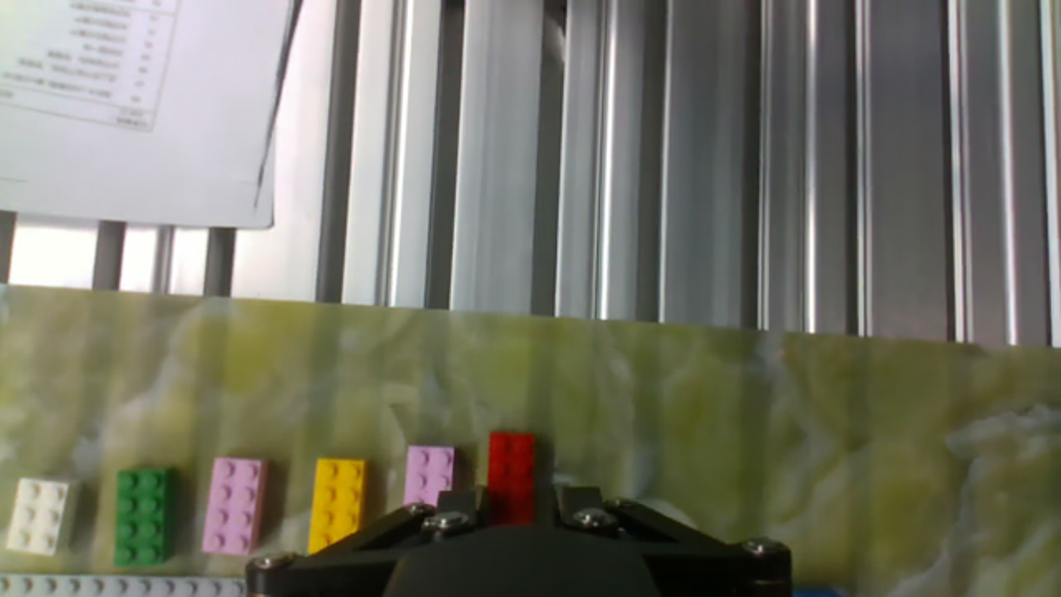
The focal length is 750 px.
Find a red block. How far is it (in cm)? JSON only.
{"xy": [509, 478], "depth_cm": 26.2}
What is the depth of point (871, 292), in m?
0.288
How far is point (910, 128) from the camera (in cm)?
29.7
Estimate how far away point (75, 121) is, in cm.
27.6
